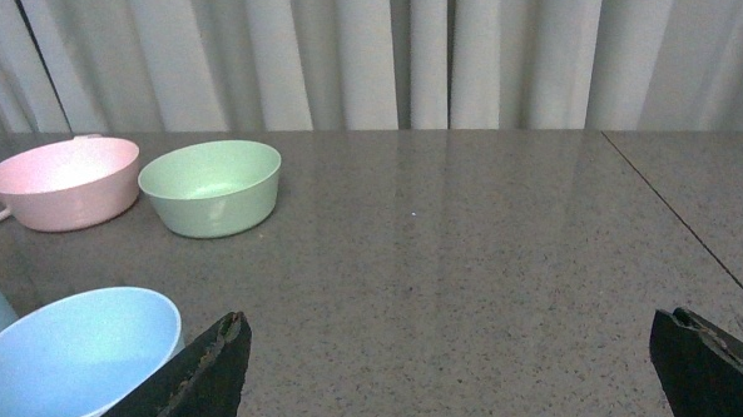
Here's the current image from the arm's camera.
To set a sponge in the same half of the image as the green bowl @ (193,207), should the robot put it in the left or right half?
left
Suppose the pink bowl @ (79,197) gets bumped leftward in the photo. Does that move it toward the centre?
no
